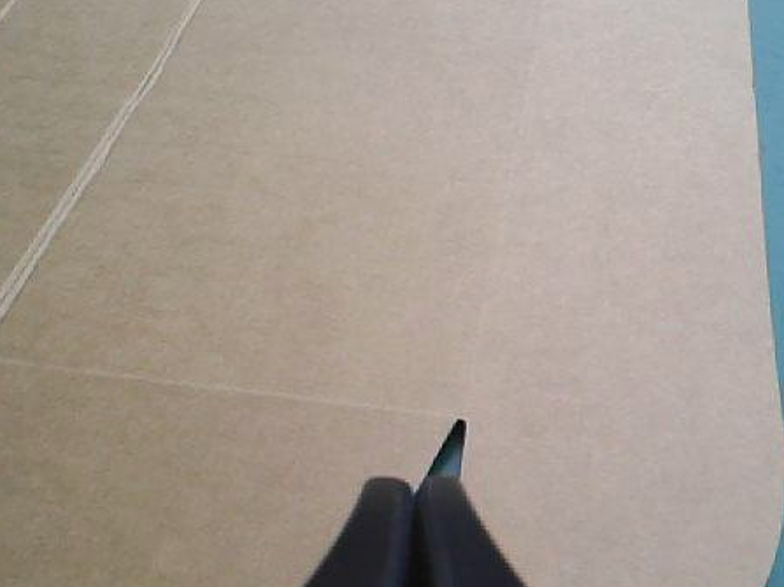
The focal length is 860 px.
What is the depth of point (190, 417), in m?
0.290
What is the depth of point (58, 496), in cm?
27.4
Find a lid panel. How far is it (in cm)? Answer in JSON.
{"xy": [458, 195], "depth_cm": 35.5}
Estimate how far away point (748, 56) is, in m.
0.403
